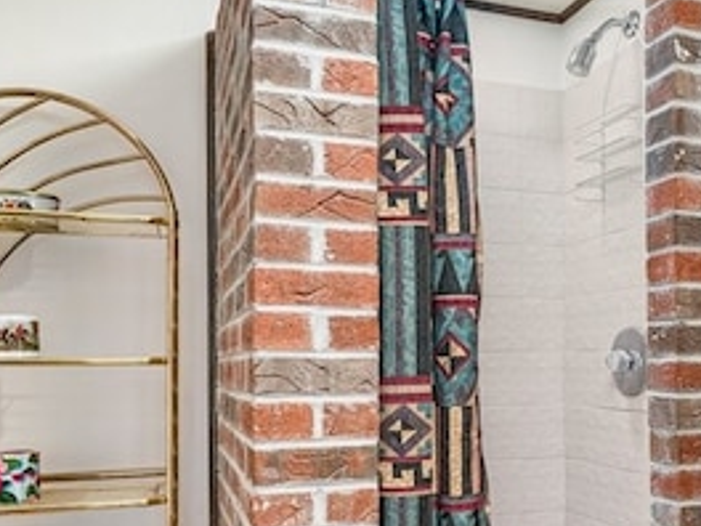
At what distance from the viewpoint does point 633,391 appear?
6.65 ft

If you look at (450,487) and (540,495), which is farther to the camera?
(540,495)

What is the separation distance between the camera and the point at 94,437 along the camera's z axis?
6.85 feet

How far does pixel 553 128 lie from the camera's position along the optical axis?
2.56 meters

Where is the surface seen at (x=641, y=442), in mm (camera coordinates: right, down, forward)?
(817, 501, 2004)

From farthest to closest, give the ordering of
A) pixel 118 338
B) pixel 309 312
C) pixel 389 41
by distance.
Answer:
1. pixel 118 338
2. pixel 389 41
3. pixel 309 312

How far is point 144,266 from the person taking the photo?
217 cm

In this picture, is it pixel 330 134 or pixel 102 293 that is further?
pixel 102 293

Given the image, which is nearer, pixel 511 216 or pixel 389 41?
pixel 389 41

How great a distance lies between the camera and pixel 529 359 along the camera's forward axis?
7.93ft

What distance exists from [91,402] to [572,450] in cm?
145

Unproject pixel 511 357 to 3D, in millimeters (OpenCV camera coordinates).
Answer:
(526, 309, 2398)

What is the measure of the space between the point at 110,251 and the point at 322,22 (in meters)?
1.08

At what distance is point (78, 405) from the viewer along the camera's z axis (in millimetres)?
2090

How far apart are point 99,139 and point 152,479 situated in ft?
3.09

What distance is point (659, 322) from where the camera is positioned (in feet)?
5.31

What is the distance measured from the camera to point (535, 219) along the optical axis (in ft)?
8.14

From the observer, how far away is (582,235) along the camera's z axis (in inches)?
94.4

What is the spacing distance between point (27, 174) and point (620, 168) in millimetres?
1648

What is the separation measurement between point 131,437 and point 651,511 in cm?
137

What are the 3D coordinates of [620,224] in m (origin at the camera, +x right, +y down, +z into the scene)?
(0.80, -0.11, 2.20)

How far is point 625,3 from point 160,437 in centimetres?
185

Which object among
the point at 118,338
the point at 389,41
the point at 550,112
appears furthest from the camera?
the point at 550,112
